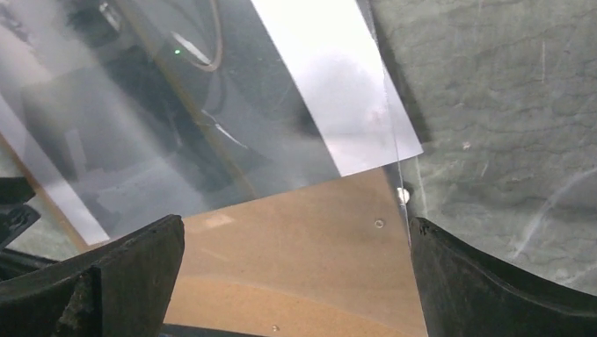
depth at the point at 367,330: 21.7 centimetres
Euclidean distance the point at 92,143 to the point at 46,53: 5.8 centimetres
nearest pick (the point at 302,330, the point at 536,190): the point at 536,190
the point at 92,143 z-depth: 25.1 centimetres
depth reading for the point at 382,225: 17.8 centimetres
